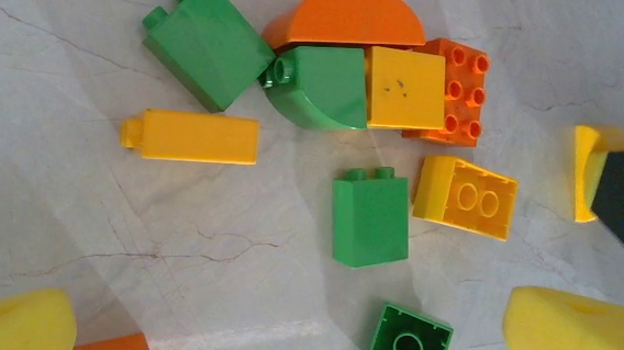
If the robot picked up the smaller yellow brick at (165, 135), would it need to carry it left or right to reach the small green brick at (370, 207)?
right
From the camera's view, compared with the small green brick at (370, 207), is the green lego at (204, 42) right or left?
left
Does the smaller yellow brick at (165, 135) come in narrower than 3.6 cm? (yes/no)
yes
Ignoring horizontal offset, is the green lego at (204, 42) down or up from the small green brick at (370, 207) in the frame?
up
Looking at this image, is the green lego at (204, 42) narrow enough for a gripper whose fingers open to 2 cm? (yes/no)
no
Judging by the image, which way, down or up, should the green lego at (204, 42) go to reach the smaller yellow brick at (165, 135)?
down
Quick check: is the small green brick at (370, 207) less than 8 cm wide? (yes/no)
yes
